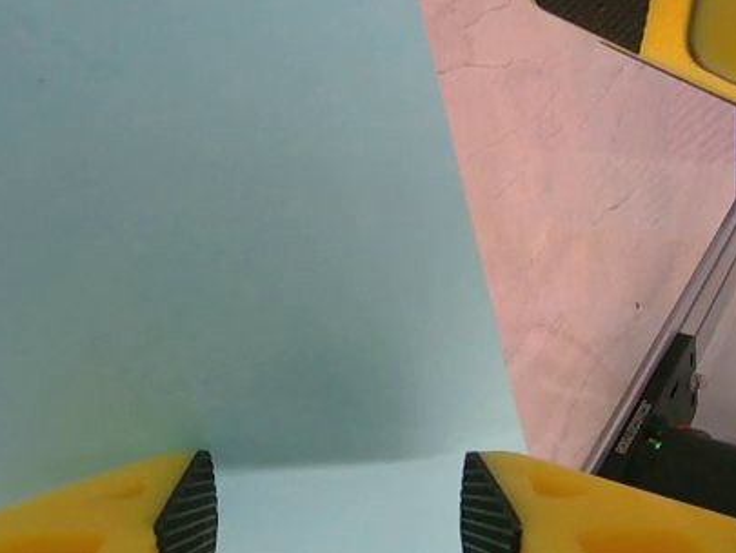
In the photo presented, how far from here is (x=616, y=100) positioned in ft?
1.120

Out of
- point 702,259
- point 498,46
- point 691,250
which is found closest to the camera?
point 498,46

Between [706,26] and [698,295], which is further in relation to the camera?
[698,295]

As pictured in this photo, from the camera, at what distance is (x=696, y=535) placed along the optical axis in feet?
0.232

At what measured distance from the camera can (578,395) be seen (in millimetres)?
360

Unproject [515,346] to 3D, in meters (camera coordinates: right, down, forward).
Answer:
(0.059, 0.028, 0.296)

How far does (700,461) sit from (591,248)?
142 millimetres

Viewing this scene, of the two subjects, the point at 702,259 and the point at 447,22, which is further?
the point at 702,259

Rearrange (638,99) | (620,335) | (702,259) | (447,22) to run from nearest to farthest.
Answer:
(447,22) → (638,99) → (620,335) → (702,259)

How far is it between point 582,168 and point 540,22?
7.7 centimetres

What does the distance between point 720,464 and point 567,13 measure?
1.157 feet

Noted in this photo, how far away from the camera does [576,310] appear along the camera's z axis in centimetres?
34.2

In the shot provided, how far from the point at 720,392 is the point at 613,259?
302mm

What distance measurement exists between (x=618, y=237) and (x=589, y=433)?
0.335 ft

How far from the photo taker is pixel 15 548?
69 mm

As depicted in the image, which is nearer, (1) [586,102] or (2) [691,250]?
(1) [586,102]

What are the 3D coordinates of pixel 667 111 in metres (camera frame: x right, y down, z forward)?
(0.169, -0.093, 0.403)

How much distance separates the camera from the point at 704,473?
39.2 centimetres

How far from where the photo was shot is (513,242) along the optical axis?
280 millimetres

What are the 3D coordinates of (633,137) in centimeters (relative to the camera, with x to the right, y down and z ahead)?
(13.5, -7.1, 36.4)

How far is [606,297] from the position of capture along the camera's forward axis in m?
0.370

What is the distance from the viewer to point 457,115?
23.4 cm
